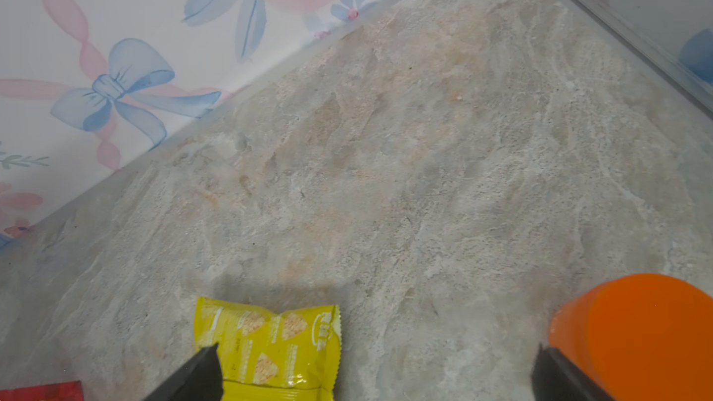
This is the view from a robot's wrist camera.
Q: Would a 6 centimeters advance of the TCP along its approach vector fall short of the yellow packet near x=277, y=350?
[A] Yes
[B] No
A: [A]
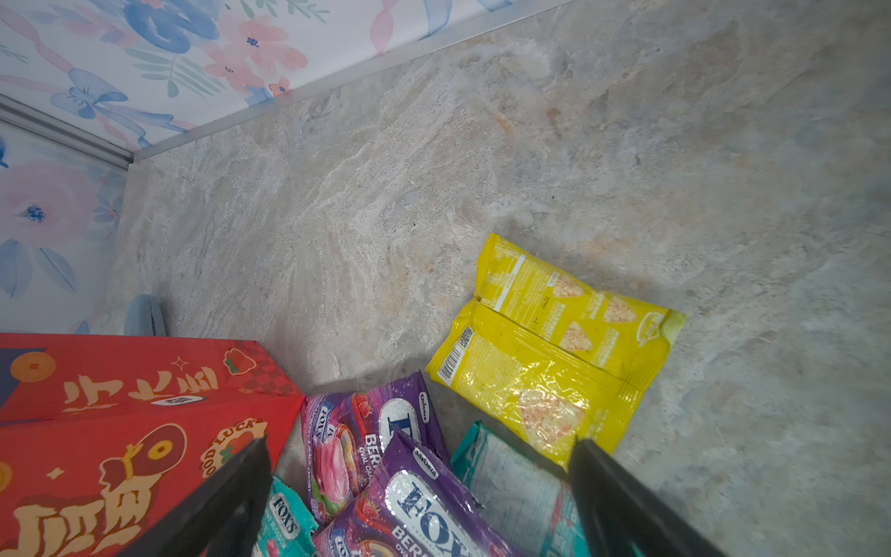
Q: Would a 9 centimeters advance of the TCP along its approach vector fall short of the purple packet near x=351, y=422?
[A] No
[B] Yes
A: [B]
